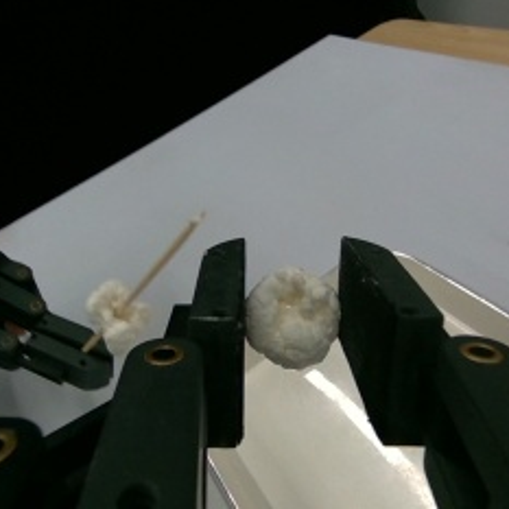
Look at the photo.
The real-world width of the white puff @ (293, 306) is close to 0.7 inches.
